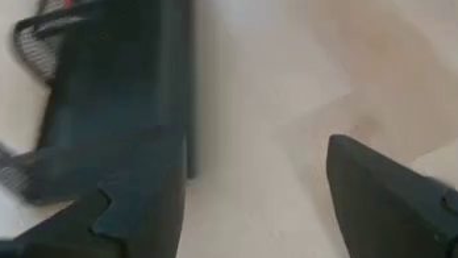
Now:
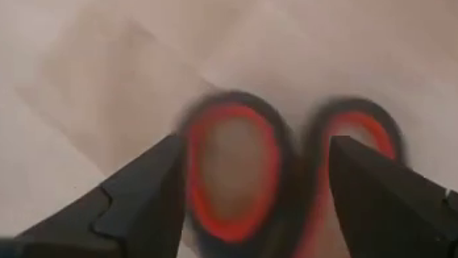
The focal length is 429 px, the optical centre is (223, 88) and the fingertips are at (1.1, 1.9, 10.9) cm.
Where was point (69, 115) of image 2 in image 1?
[303, 157]
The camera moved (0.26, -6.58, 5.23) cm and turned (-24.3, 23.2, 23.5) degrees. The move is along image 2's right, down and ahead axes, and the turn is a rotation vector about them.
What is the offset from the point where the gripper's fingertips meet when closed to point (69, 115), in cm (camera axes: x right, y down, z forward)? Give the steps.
Match in image 1: (303, 157)
Lens distortion: small
With the camera's turn undone = (303, 157) rotated by (24.3, -23.2, -23.5) degrees = (112, -28)
Shift in y = -28 - 115 = -143 px
Pixels from centre = -28 - 88 = -116 px
Depth = (focal length · move down - pixels from centre · move ahead) / shift = (429 · (-6.58) - (-116) · 5.23) / (-143) = (-2822.82 - (-606.68)) / (-143) = -2216.14 / (-143) = 15.5 cm
Right of the camera = (x - centre x) · depth / focal length = (69 - 223) · 15.5 / 429 = -5.6 cm
Down from the camera = (y - centre y) · depth / focal length = (115 - 88) · 15.5 / 429 = 1.0 cm
From the fingertips = (right, down, depth) - fingertips = (-5.6, 1.0, 15.5) - (1.1, 1.9, 10.9) = (-6.7, -0.9, 4.6) cm
If I closed now, would that point be between the fingertips? no
